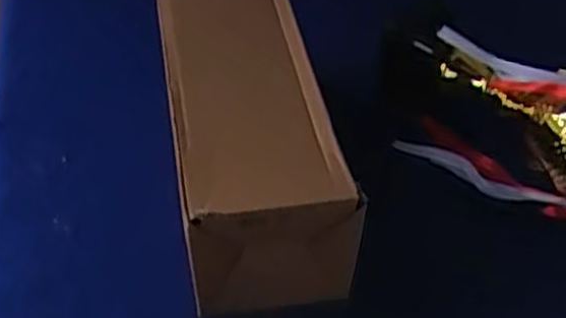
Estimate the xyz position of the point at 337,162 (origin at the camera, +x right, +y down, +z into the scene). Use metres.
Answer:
(0.034, 0.002, 0.457)

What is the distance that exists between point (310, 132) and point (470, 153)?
182 millimetres

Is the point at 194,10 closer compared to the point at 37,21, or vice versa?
the point at 194,10

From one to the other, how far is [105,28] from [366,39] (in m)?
0.246

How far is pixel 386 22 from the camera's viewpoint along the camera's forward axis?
1.813ft

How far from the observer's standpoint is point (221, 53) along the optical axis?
1.877ft

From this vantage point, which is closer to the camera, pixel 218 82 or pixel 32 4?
pixel 218 82

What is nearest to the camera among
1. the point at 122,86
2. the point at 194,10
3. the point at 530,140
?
the point at 530,140

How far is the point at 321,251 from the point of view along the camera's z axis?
1.566 feet

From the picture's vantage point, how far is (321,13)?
61.7 cm

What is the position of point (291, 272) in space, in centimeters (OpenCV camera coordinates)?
(0.5, 7.6, 49.2)

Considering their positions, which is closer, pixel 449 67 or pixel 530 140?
pixel 530 140

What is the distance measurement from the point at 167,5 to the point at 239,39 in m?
0.064

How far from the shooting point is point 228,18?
23.03 inches

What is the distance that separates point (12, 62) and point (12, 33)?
40 mm

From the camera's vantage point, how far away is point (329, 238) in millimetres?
465

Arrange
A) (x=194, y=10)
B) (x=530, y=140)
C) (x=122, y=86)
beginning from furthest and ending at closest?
(x=122, y=86) > (x=194, y=10) > (x=530, y=140)

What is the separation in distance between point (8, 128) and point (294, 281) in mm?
271

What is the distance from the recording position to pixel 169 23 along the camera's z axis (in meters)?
0.567

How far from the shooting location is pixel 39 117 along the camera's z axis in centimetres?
62.1

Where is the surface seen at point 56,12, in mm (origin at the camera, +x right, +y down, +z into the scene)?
(-217, -140, 717)

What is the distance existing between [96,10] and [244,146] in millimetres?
266

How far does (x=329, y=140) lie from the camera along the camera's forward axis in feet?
1.551
